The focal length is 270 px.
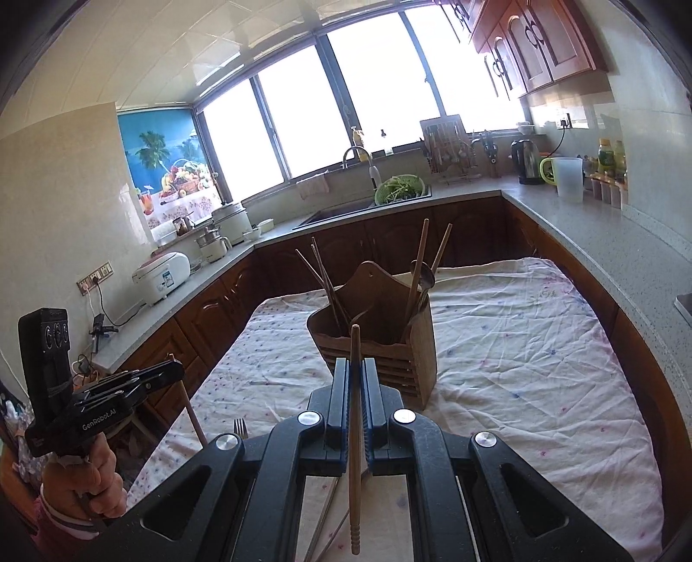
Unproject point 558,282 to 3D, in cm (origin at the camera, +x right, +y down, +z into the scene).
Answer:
(42.4, -3.0, 42.4)

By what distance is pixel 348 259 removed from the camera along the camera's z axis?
1.440 meters

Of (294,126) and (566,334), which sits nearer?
(566,334)

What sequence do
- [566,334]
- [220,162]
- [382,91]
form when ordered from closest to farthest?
[566,334] → [382,91] → [220,162]

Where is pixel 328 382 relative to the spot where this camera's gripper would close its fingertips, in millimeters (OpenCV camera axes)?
(-40, 106, 298)

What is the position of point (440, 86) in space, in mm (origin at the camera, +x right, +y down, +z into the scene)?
(624, -1482, 1361)

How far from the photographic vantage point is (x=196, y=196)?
188.6 centimetres

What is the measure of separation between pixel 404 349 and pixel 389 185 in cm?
140.3

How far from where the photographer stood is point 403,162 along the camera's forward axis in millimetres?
1567

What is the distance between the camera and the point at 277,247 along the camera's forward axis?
1.512 m

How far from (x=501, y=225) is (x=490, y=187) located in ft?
0.651

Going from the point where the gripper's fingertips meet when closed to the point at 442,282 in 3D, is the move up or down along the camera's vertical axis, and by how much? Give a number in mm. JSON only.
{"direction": "up", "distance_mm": 69}

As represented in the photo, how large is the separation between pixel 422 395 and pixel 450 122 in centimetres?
157.4

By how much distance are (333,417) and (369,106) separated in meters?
2.068

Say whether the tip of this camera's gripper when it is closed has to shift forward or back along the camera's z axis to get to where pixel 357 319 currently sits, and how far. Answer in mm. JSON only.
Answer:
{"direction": "forward", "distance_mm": 183}

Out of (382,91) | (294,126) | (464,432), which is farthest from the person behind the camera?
(294,126)

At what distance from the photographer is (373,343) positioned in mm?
302

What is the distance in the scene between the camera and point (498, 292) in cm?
47.8

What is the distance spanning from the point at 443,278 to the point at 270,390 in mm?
425

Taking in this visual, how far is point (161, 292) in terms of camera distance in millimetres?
1148

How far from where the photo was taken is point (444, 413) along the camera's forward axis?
0.306m

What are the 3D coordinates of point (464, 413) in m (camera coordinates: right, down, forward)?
(0.144, 0.149, 0.295)

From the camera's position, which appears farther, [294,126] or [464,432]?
[294,126]

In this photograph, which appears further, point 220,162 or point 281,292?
point 220,162

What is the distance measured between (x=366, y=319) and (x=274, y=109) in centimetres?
222.2

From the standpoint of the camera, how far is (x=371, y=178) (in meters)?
1.565

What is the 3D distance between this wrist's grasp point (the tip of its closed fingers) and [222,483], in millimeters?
88
